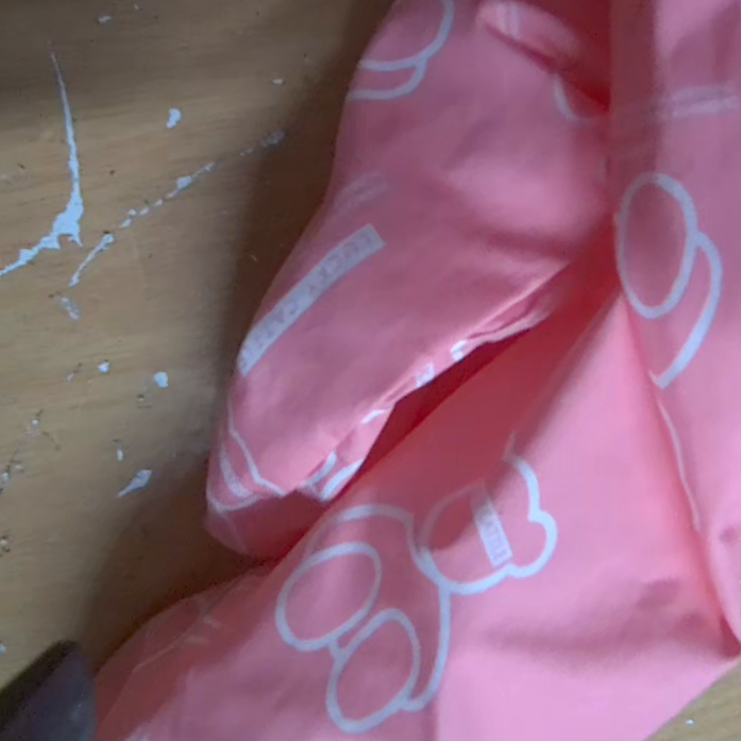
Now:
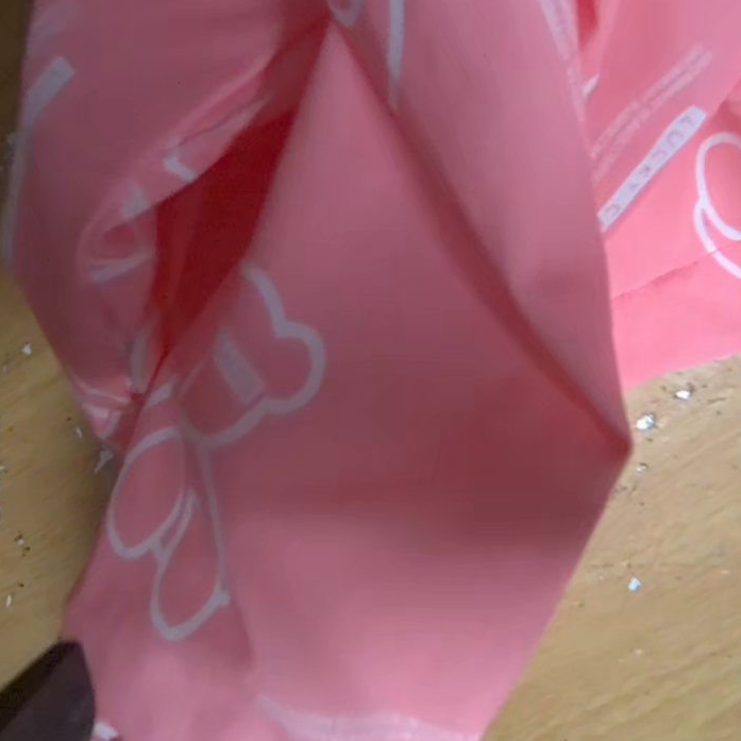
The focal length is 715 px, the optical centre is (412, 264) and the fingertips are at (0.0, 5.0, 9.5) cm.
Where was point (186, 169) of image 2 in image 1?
[459, 353]
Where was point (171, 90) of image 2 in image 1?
[463, 290]
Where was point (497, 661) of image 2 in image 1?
out of view
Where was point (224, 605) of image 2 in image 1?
[409, 711]
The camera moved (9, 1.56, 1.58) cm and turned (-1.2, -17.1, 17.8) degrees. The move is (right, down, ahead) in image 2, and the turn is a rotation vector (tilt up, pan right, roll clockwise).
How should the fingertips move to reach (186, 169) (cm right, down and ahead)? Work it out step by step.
In image 1: (459, 353)
Lens distortion: small
Corrected for the turn = (459, 353) rotated by (1.2, 17.1, -17.8) degrees = (706, 289)
Shift in x = 706 - 186 = 520 px
Pixels from centre = 706 - 412 = 294 px
Depth = (focal length * move right - pixels from centre * move ahead) / shift = (715 * 9 - 294 * 1.58) / 520 = (6435 - 464.52) / 520 = 5970.48 / 520 = 11.5 cm
Right of the camera = (x - centre x) * depth / focal length = (186 - 412) * 11.5 / 715 = -3.6 cm
Down from the camera = (y - centre y) * depth / focal length = (169 - 264) * 11.5 / 715 = -1.5 cm
From the fingertips = (right, down, depth) - fingertips = (-3.6, -1.5, 11.5) - (0.0, 5.0, 9.5) = (-3.6, -6.5, 2.0) cm
Between the fingers? no
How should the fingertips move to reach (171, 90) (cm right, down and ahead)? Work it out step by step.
In image 1: (463, 290)
Lens distortion: small
Corrected for the turn = (463, 290) rotated by (1.2, 17.1, -17.8) degrees = (689, 224)
Shift in x = 689 - 171 = 518 px
Pixels from centre = 689 - 412 = 277 px
Depth = (focal length * move right - pixels from centre * move ahead) / shift = (715 * 9 - 277 * 1.58) / 518 = (6435 - 437.66) / 518 = 5997.34 / 518 = 11.6 cm
Right of the camera ≈ -3.9 cm
Down from the camera ≈ -2.6 cm
From the fingertips = (right, down, depth) - fingertips = (-3.9, -2.6, 11.6) - (0.0, 5.0, 9.5) = (-3.9, -7.6, 2.1) cm
Between the fingers? no
